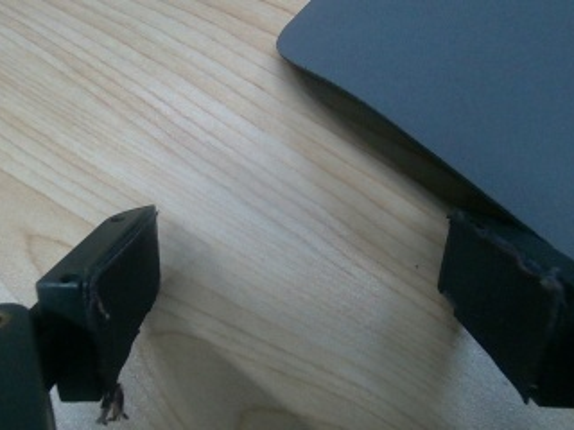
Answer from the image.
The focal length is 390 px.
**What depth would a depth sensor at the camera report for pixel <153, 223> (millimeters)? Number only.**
87

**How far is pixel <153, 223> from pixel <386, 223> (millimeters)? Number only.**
66

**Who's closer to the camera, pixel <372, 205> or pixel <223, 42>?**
pixel <372, 205>

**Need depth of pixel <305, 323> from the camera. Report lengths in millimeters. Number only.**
101

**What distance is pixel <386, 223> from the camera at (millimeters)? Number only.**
116

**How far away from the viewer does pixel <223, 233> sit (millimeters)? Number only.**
111

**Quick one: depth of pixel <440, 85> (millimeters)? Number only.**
100

